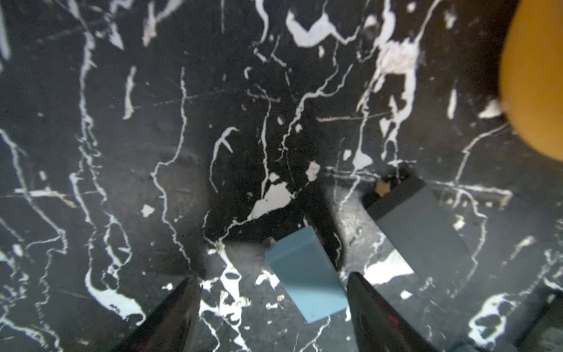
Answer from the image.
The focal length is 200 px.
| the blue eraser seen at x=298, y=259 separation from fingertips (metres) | 0.019 |
